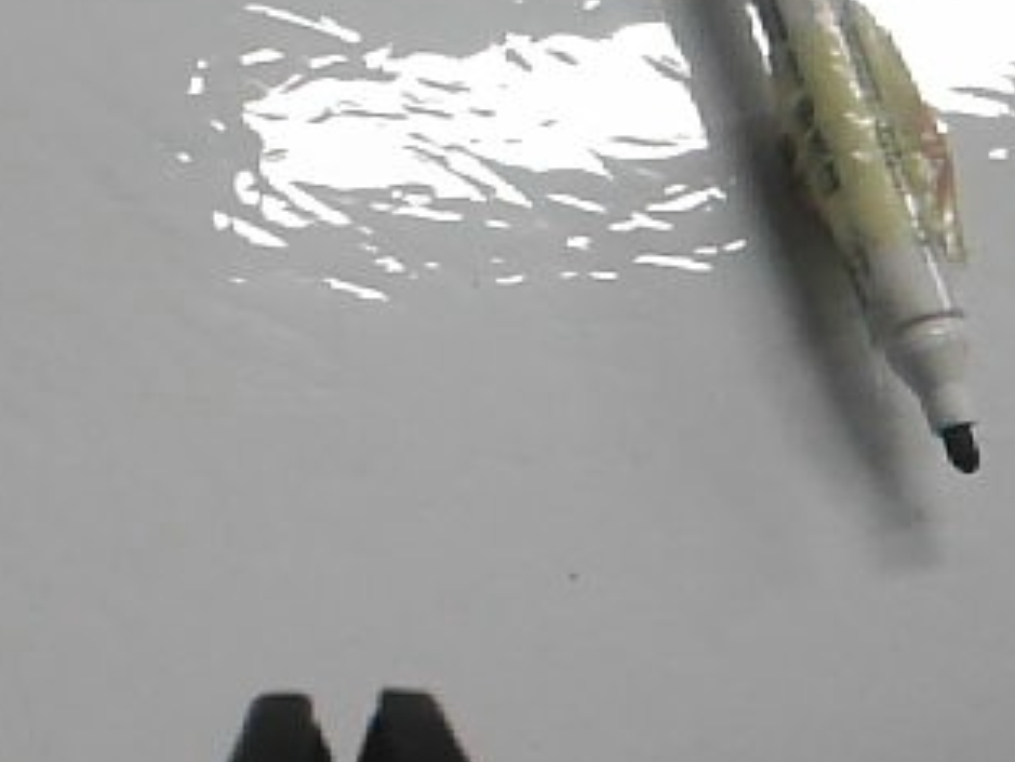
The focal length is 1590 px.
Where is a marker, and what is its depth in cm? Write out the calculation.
Position in the image: (870, 160)
Endpoints: (792, 169), (926, 104)
Size in the image = sqrt((926 - 792)**2 + (169 - 104)**2) = 149 px
Real size ~ 2.5 cm
Depth = focal length * real size / size in the image = 1590 * 2.5 / 149 = 26.7 cm
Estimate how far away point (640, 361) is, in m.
0.273
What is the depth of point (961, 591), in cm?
26.2
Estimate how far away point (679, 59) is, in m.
0.296
